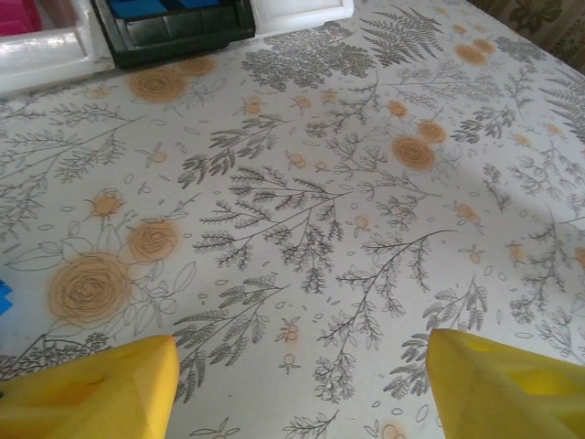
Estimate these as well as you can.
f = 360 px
Which would the camera see as farther away: pixel (121,384) or pixel (481,294)?
Pixel (481,294) is the farther one.

what depth is pixel (273,378) at
Looks like 18.7cm.

How far is pixel (273,378) away from pixel (319,396)?
My estimate is 2.6cm.

the depth at pixel (428,401)?
Maybe 19.7cm.

Is it the case that pixel (319,396) lies farther from the camera than pixel (479,392)?
yes

Let me know whether pixel (363,188) is farther from the camera than 50cm.
no

Length of the straight line joining pixel (479,392) and pixel (363,188)?
That's roughly 21.3cm.

